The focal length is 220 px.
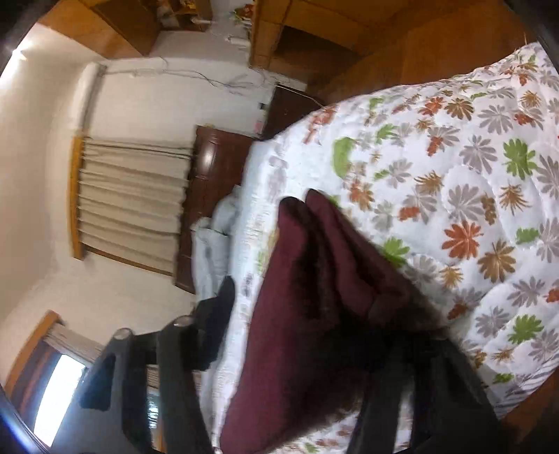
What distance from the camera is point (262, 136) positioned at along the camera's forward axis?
1607 millimetres

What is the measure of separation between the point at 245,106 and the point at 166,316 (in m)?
2.669

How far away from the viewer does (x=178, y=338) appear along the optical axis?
64 millimetres

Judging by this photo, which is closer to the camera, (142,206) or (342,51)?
(342,51)

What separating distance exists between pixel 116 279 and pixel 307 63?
3.161 m

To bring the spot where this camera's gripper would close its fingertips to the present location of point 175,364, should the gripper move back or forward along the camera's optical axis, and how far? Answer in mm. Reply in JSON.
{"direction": "back", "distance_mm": 77}

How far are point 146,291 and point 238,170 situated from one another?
1.905 m

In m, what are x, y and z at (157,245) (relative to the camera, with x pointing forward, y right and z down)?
(2.032, -1.317, 0.170)

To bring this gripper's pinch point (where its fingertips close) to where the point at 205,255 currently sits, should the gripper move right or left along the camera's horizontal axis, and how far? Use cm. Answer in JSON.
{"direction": "left", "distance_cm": 56.0}

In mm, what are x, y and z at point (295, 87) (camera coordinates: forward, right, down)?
(1751, 151, -1377)

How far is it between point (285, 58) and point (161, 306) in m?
3.036

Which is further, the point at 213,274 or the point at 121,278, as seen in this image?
the point at 121,278

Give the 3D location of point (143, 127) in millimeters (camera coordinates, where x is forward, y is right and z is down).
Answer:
(1593, -1326, -985)

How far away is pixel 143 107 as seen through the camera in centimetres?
153.5

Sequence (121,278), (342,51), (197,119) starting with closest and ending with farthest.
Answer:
(342,51)
(197,119)
(121,278)

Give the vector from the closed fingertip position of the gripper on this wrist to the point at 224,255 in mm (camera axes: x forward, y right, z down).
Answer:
(1358, -400, 149)

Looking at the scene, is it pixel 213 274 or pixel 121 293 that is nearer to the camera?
pixel 213 274

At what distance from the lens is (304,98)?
1508 mm

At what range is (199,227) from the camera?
178.6 cm

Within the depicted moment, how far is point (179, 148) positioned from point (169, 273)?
1.353m

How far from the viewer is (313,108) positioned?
5.057 feet

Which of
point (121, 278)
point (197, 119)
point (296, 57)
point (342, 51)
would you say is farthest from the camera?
point (121, 278)

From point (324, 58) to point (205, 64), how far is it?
1134 mm

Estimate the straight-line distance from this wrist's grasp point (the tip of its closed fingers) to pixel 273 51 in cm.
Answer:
185.8

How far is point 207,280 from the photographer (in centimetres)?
146.0

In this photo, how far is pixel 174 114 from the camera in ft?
5.364

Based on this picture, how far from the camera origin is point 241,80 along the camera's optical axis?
1.648 metres
